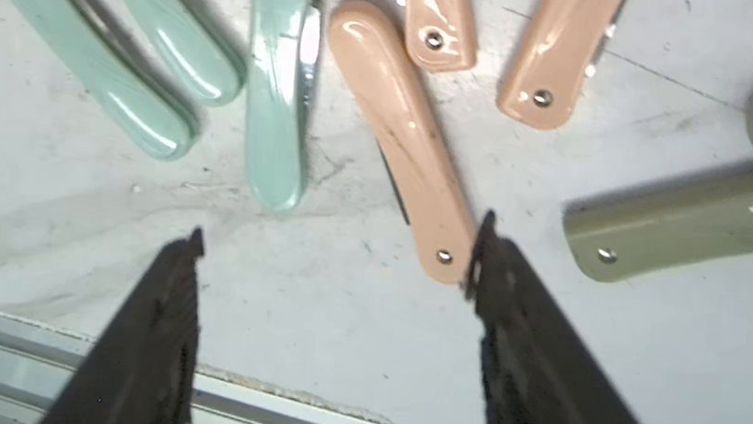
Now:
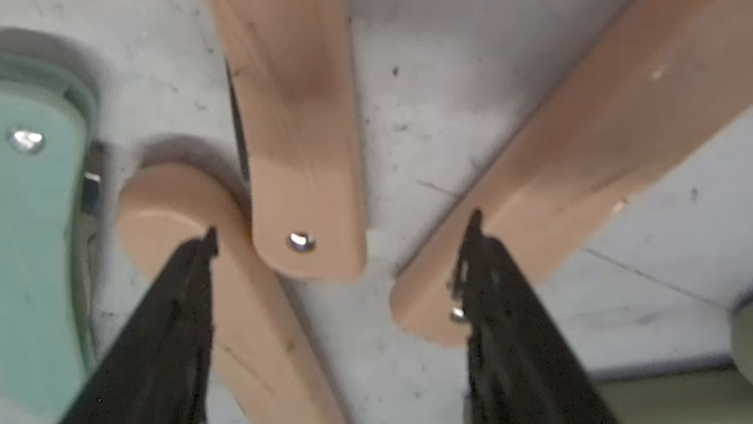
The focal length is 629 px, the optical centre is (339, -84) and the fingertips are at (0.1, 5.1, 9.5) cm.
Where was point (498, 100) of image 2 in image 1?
out of view
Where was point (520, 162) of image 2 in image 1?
out of view
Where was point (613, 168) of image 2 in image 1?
out of view
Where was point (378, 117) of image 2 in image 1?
out of view
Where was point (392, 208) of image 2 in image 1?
[491, 32]
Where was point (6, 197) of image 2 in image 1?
[268, 17]
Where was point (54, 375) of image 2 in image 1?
[283, 174]
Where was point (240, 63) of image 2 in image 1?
out of view
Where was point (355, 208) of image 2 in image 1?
[465, 16]
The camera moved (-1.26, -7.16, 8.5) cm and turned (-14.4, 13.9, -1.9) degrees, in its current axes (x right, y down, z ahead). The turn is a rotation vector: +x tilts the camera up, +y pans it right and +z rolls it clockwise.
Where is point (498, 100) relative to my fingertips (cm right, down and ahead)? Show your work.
Match in image 1: out of view, so can't triangulate
Depth by eye ≈ 11.3 cm
Right of the camera ≈ 2.9 cm
Down from the camera ≈ 3.1 cm
Offset = (right, down, depth) − fingertips = (2.9, 3.1, 11.3) − (0.1, 5.1, 9.5) = (2.8, -2.0, 1.8) cm
Is that point where the fingertips would close? no
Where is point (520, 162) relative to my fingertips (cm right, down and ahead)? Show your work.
Match in image 1: out of view, so can't triangulate
Depth by eye ≈ 11.0 cm
Right of the camera ≈ 3.2 cm
Down from the camera ≈ 4.0 cm
Offset = (right, down, depth) − fingertips = (3.2, 4.0, 11.0) − (0.1, 5.1, 9.5) = (3.1, -1.1, 1.5) cm
Is that point where the fingertips would close? no
